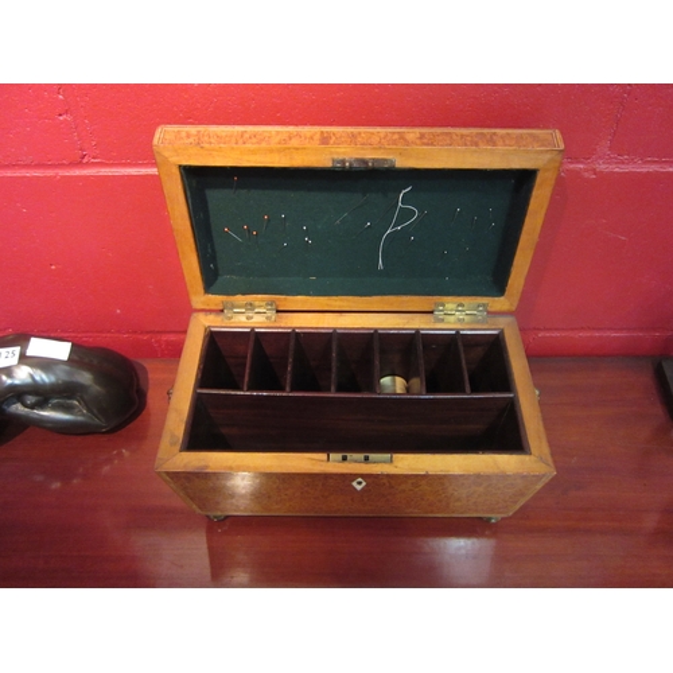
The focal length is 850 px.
Can you tell how far the white paper tag @ (49, 349) is from the camera?
The distance from the camera to the white paper tag @ (49, 349) comes out to 27.7 in.
Is it the open hinged lid or the white paper tag @ (49, 349) that's larger?
Physically, out of the white paper tag @ (49, 349) and the open hinged lid, the larger is the open hinged lid.
Planning a pinch grasp on the burr walnut box @ (356, 321): how wide is it?
Width-wise, the burr walnut box @ (356, 321) comes in at 11.7 in.
Say the depth of the open hinged lid.
The open hinged lid sits 25.7 in from the camera.
Report the depth value at the interior compartment @ (356, 393).
Relative to the camera, the interior compartment @ (356, 393) sits at a depth of 25.8 in.
Camera-to-burr walnut box @ (356, 321) range?
The burr walnut box @ (356, 321) has a depth from the camera of 27.2 in.
